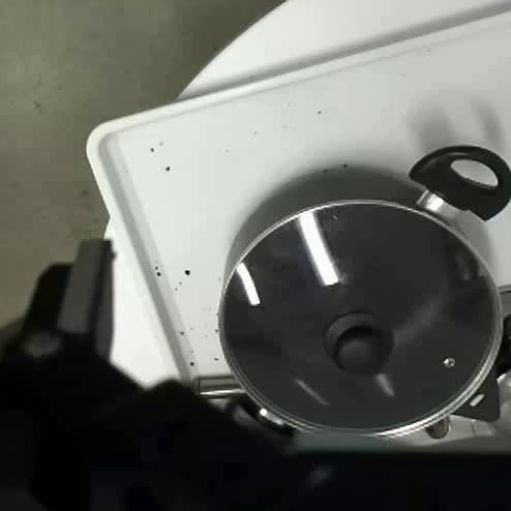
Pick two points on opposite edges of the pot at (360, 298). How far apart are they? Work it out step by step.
Physical size ≈ 24.1 cm
Edges: (226, 276), (498, 296)
Size in the image = √((498 - 226)² + (296 - 276)²) = 273 px
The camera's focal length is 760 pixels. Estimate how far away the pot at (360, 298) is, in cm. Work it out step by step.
Distance from the camera = focal length · physical size / size in the image = 760 · 24.1 / 273 = 67.1 cm
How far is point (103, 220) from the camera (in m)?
1.664
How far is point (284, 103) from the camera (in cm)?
73.8
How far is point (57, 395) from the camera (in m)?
0.104
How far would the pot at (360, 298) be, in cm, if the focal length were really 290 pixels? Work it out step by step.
Distance from the camera = focal length · physical size / size in the image = 290 · 24.1 / 273 = 25.6 cm
